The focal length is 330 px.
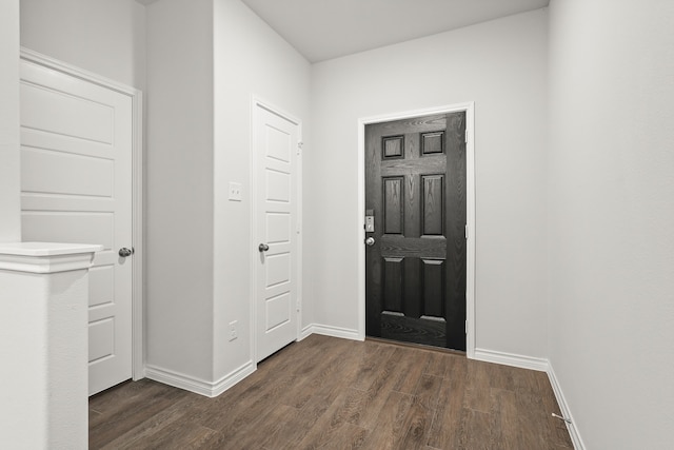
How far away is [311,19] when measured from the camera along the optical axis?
8.86 feet

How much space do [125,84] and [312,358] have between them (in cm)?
253

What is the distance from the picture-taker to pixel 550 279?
2.45 metres

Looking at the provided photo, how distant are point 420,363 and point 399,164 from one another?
1.72 m

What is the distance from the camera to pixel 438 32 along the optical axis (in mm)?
2875

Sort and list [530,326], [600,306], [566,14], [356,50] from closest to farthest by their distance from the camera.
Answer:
1. [600,306]
2. [566,14]
3. [530,326]
4. [356,50]

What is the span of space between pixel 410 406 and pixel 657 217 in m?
1.67

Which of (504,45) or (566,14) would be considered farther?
(504,45)

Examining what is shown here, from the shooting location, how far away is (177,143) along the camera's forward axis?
2.35m

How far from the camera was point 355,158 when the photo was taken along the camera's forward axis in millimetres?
3213

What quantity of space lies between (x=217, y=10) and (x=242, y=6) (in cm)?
33

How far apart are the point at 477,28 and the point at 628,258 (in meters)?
2.41

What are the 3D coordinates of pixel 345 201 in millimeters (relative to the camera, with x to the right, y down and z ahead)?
(89, -230, 3258)

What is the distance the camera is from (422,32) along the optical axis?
2.87m

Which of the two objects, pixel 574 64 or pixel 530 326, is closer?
pixel 574 64

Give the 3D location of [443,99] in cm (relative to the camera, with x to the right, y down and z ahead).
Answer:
(93, -109, 286)

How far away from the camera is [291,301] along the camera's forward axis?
3.08 meters

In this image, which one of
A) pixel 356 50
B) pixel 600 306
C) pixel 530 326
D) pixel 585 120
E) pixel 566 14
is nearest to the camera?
pixel 600 306

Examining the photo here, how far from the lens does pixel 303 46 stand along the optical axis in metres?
3.12

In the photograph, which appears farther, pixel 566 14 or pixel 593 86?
pixel 566 14

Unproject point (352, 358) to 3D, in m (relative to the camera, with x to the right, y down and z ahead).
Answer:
(0.13, 1.12, 2.75)

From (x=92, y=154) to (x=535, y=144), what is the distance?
10.5 feet

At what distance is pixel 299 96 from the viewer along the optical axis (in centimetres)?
324
